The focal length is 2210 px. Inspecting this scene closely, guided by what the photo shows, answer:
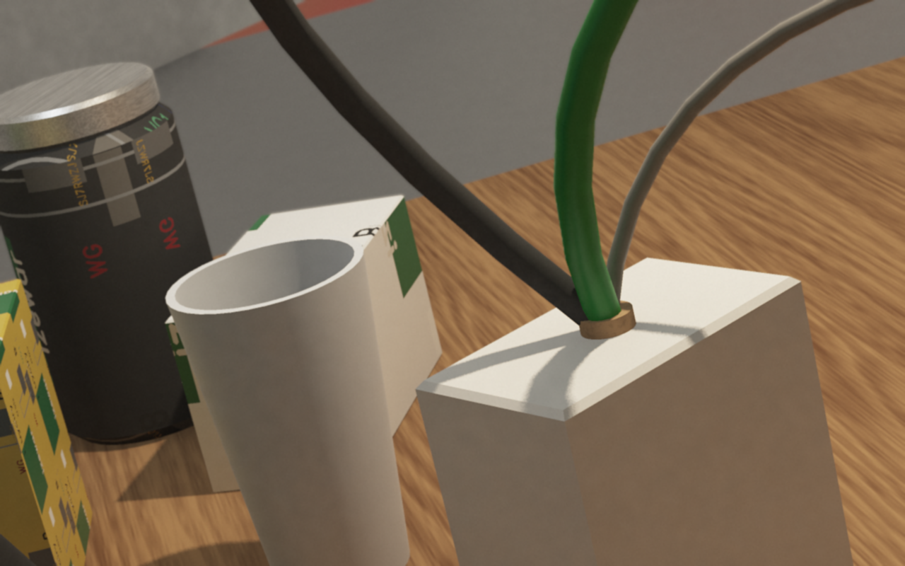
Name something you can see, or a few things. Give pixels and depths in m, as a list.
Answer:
- jar (101, 243): 0.876 m

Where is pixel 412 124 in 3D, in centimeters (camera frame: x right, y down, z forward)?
(-7.6, -30.2, 420.9)

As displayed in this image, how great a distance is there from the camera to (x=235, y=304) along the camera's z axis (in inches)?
29.48

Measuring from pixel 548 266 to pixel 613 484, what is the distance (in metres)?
0.065

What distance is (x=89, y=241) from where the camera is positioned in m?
0.875

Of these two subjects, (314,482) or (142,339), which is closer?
(314,482)

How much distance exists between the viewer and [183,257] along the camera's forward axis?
89.6 centimetres

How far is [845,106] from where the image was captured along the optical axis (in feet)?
3.709

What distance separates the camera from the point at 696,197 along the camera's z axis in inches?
41.17

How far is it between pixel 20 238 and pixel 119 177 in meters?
0.050

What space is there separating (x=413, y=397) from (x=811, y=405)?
0.936 ft

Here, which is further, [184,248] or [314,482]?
[184,248]

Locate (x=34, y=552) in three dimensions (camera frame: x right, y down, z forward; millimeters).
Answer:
(-141, 91, 750)

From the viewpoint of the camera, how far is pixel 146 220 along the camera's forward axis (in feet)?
2.891

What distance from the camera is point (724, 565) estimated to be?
23.85 inches

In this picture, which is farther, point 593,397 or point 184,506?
point 184,506

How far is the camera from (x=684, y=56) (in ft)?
13.869

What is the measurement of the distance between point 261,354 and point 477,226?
0.418ft
